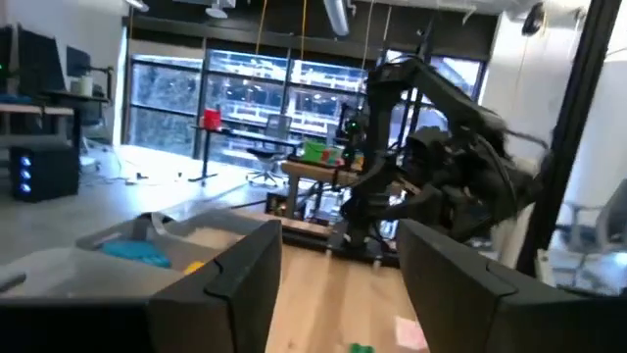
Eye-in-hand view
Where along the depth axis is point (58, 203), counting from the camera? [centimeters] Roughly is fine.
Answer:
292 cm
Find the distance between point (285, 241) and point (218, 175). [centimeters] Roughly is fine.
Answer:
438 cm
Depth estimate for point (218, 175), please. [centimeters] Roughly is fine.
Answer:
487 cm
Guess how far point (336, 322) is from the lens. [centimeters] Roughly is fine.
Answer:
47 cm
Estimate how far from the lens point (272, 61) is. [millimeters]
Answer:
4354 mm
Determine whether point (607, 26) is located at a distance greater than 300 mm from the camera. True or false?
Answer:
true
